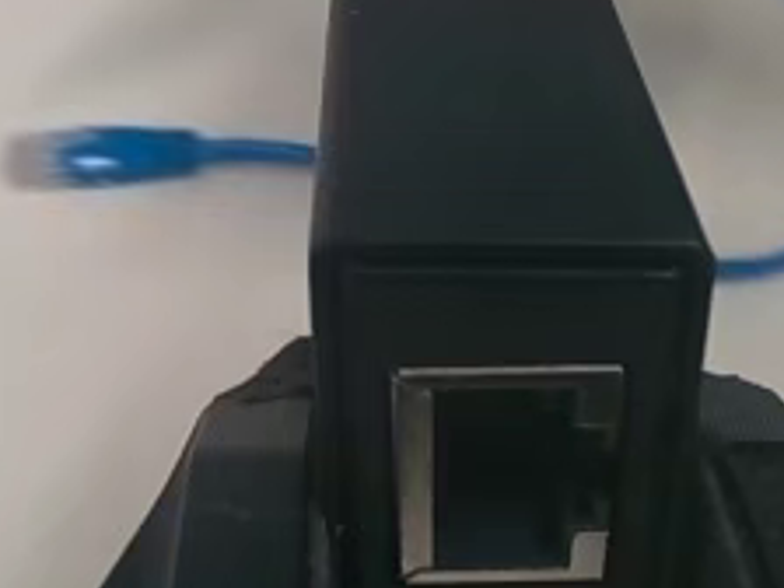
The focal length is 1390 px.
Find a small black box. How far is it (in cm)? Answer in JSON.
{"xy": [505, 379], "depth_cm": 7.2}
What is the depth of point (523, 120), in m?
0.082
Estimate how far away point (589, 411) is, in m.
0.072
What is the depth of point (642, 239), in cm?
7.0
